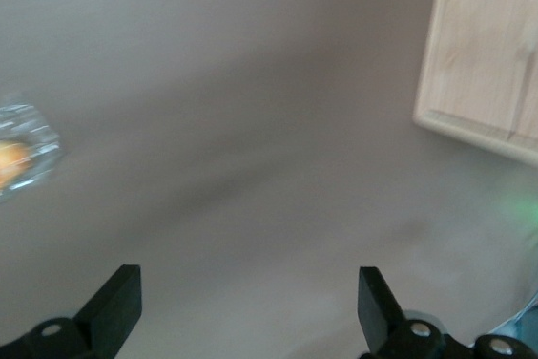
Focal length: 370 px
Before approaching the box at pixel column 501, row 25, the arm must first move 28.5 cm right and 13.5 cm up.
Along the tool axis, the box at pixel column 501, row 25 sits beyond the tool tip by 30.1 cm.
